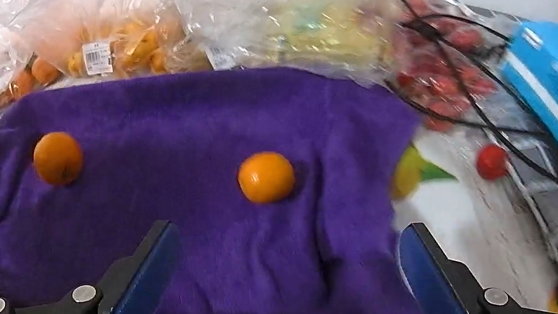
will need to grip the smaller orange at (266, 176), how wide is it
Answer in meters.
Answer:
From the image, the width of the smaller orange at (266, 176) is estimated at 0.035 m.
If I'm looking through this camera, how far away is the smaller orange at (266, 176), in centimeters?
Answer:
The smaller orange at (266, 176) sits 20.1 cm from the camera.
